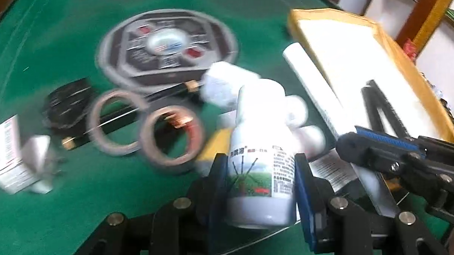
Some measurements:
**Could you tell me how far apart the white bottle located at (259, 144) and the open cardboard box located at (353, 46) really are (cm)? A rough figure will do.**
32 cm

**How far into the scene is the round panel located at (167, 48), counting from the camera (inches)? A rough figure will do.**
11 in

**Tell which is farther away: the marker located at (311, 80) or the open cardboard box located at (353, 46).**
the open cardboard box

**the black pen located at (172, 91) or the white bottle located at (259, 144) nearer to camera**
the white bottle

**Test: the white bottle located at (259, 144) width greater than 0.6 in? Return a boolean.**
true

